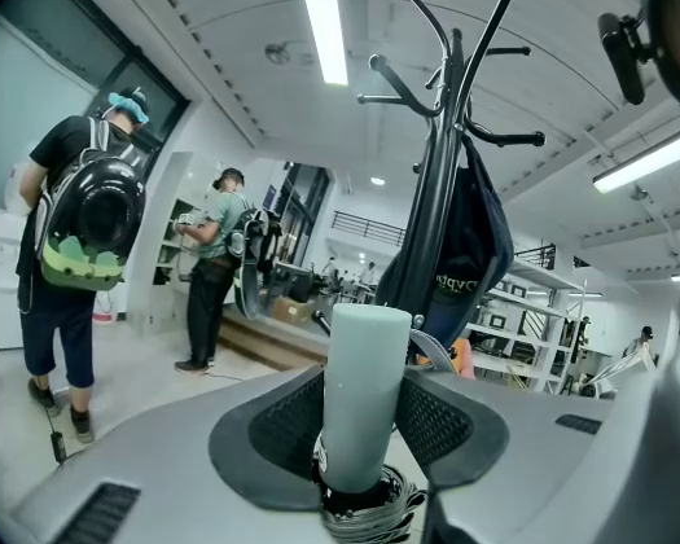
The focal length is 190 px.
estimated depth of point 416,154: 2.19 m.
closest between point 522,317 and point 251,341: Point 251,341.
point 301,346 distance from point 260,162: 3.02 m.
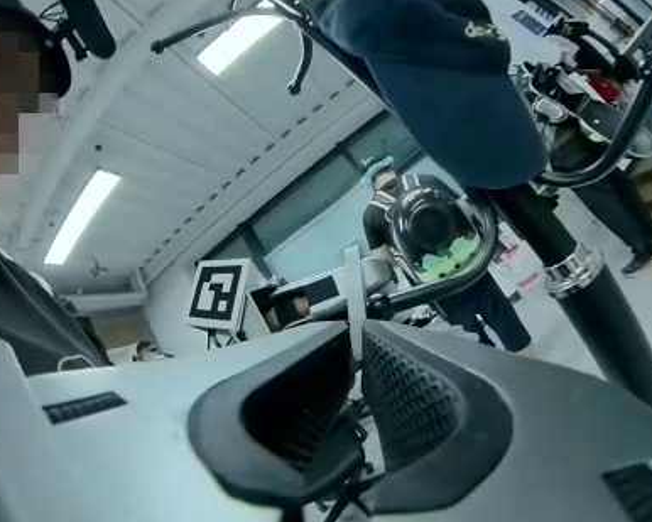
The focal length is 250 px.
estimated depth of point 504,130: 0.12 m.
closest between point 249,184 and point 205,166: Point 205,166.
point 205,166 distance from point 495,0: 4.33 m.
